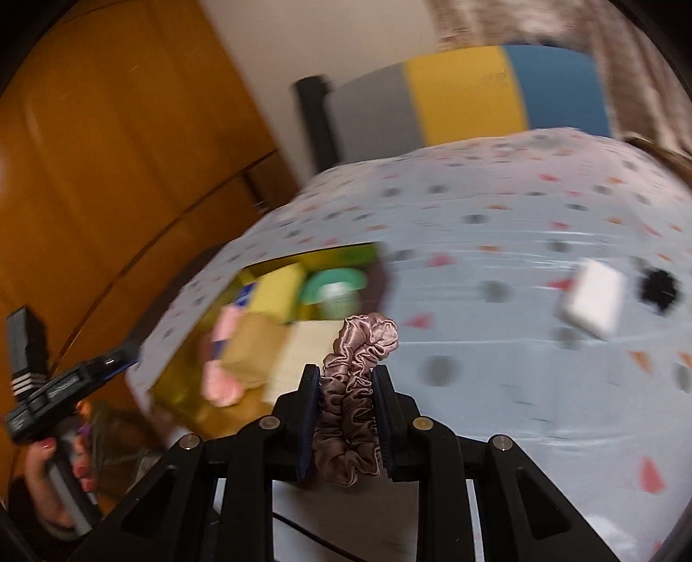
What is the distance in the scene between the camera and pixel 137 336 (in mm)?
627

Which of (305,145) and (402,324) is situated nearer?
(402,324)

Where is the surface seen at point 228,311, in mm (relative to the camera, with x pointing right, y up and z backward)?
(-146, -12, -314)

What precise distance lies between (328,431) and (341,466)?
0.019 metres

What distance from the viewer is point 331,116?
3.043ft

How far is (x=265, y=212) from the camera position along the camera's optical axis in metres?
1.324

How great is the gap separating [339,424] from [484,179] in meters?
0.572

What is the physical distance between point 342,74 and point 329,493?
1.426 metres

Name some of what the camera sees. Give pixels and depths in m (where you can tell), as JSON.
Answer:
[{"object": "tablecloth", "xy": [498, 389], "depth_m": 0.184}, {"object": "pink scrunchie", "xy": [357, 389]}]

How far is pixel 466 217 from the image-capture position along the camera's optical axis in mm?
379

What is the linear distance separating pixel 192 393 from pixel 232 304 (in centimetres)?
15.7

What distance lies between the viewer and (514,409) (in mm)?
166

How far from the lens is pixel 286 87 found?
1.056 metres

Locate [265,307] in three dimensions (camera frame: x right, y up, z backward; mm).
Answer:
(-105, -7, -343)

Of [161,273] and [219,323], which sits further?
[161,273]

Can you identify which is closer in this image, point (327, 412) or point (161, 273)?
point (327, 412)

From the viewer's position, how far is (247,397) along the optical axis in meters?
0.283

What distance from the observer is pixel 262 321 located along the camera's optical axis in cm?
28.0
